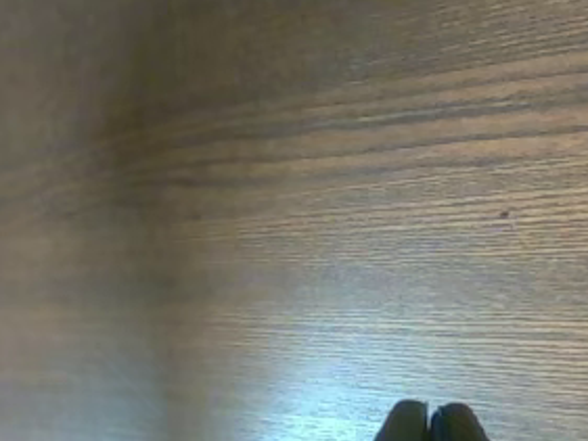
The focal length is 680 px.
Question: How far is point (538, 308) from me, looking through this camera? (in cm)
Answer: around 24.4 centimeters

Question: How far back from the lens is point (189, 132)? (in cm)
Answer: around 35.4 centimeters

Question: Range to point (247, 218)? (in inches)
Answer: around 13.3 inches

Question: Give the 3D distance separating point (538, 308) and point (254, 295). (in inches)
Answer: around 5.7 inches

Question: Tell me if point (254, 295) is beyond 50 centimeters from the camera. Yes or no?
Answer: no

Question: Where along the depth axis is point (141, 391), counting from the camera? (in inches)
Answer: around 16.3 inches

